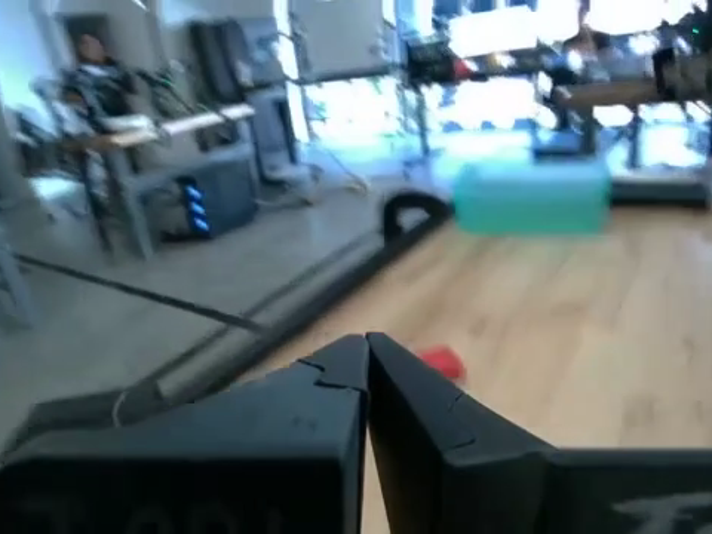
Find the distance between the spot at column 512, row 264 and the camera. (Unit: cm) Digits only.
55.9
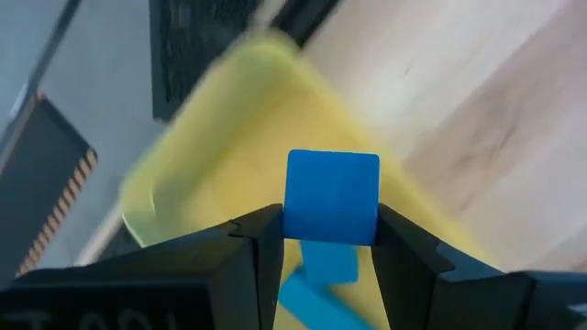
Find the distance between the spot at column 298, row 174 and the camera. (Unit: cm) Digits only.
9.8
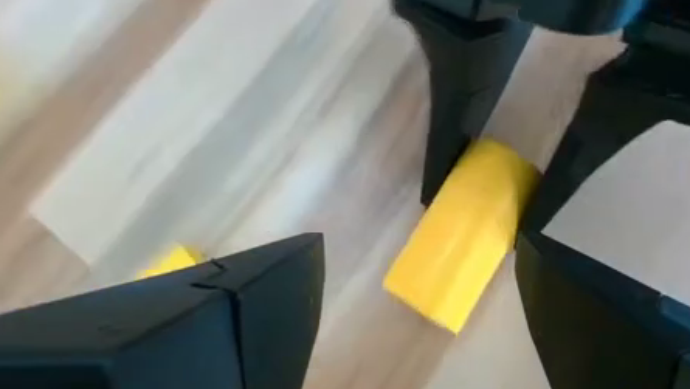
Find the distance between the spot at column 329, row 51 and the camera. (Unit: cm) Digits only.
22.3
